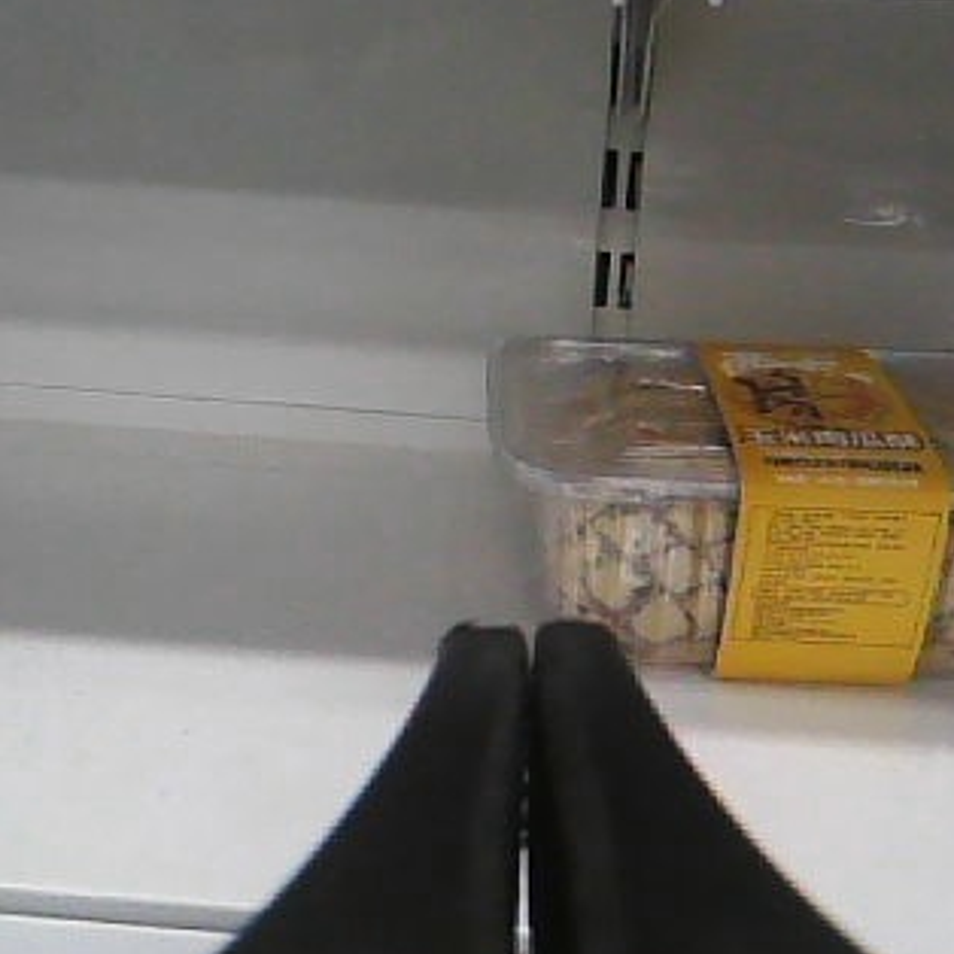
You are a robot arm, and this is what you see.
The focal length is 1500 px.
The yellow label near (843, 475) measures 7.2 cm across.
